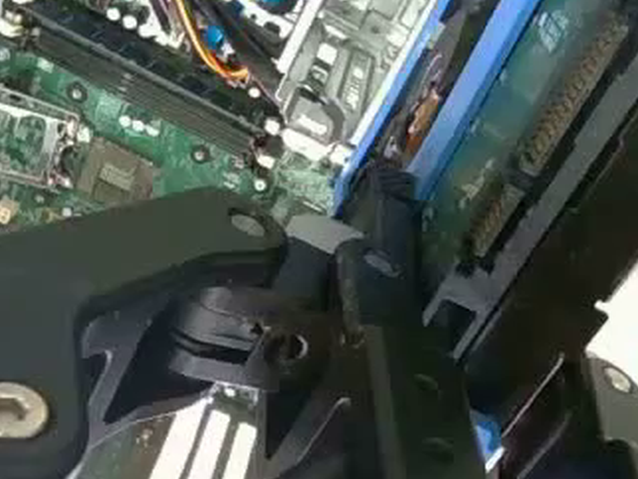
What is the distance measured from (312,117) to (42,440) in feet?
1.090

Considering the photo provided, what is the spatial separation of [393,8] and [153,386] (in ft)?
0.726

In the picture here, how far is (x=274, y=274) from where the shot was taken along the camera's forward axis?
117 millimetres

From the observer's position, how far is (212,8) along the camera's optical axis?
1.264 feet

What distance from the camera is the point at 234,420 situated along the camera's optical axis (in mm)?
561

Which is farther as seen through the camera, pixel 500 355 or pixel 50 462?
pixel 500 355

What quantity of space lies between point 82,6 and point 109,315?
0.394m

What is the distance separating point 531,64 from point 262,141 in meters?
0.339

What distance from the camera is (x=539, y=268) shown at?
0.116 meters

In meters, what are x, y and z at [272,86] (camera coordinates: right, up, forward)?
(-0.021, 0.072, 0.384)

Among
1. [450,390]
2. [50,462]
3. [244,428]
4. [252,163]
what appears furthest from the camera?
[244,428]

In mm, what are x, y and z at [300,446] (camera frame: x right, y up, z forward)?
(-2, -27, 100)

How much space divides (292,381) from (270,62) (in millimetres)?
295

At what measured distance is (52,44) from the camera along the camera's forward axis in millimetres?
443

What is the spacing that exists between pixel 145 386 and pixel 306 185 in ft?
1.236

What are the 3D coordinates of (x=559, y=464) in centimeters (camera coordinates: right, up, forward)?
(3.5, -3.2, 10.9)

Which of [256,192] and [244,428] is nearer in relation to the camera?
[256,192]

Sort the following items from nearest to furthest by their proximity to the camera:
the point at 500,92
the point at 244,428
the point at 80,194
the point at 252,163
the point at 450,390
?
the point at 450,390 → the point at 500,92 → the point at 252,163 → the point at 80,194 → the point at 244,428

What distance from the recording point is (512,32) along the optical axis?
13.5 centimetres

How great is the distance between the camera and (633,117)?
0.343ft

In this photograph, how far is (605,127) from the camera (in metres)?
0.107

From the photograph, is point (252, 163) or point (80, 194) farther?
point (80, 194)

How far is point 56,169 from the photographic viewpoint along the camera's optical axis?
49.0cm
